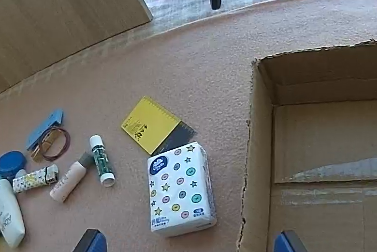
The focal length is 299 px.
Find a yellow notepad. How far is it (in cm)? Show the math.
Position in the image: (151, 124)
Opposite edges: (142, 148), (171, 113)
Apparent size = sqrt((171 - 142)^2 + (148 - 113)^2) = 45 px
Physical size ≈ 5.1 cm
Distance from the camera = focal length * physical size / apparent size = 299 * 5.1 / 45 = 33.9 cm
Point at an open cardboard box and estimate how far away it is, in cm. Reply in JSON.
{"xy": [256, 169], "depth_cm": 20.8}
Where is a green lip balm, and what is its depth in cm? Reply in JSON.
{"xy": [102, 161], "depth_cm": 32.6}
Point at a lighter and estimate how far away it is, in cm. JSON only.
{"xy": [36, 180], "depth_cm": 36.7}
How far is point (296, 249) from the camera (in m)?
0.099
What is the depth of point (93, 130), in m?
0.378
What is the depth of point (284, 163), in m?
0.244
